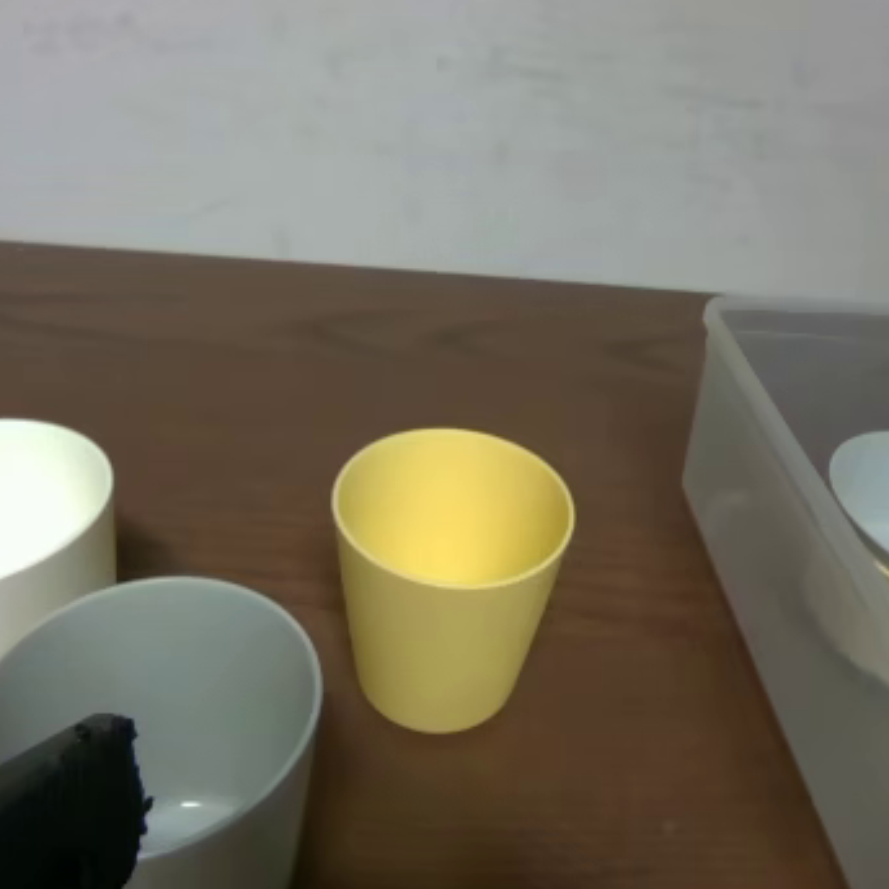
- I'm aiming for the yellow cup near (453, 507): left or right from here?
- Left.
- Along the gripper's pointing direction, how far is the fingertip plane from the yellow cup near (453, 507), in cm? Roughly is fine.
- 19 cm.
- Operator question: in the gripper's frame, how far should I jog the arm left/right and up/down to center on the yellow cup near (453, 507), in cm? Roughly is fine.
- Left 3 cm and down 8 cm.
